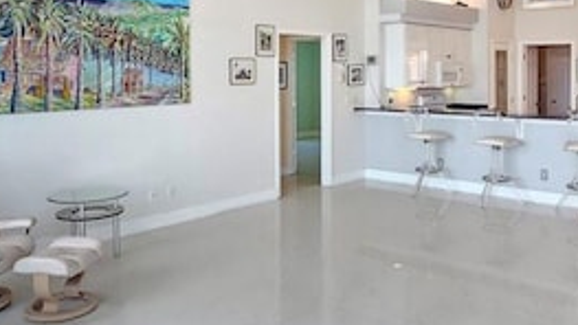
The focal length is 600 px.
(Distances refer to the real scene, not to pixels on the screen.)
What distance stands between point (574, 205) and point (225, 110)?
14.0 feet

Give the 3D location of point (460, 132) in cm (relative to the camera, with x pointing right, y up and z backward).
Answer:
(234, 42, -796)

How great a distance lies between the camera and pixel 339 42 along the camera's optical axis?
8.38 meters

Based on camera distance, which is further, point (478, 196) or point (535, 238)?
point (478, 196)

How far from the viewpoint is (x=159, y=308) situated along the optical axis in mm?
4354

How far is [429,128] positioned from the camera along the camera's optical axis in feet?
27.1

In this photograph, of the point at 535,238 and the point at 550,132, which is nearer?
the point at 535,238

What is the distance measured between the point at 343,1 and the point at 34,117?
15.1 ft

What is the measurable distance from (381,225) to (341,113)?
2566mm

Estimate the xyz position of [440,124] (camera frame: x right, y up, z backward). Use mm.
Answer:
(2126, 548, -8169)

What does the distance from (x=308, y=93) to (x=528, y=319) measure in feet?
29.6

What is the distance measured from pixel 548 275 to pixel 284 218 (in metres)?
2.92

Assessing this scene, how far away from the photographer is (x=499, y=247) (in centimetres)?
552

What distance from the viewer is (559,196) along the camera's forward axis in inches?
280

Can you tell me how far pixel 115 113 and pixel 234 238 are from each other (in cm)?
167

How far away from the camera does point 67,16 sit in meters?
5.48

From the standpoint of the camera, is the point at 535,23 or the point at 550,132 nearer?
the point at 550,132

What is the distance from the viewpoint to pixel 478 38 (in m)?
10.1

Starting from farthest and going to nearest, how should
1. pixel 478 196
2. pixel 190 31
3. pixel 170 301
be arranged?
1. pixel 478 196
2. pixel 190 31
3. pixel 170 301

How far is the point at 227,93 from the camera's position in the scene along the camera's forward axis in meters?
6.96

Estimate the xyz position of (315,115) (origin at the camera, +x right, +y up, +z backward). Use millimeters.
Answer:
(620, 1068, -13083)

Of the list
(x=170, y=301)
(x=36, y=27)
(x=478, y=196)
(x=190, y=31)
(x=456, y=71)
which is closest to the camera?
(x=170, y=301)

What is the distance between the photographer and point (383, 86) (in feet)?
29.4
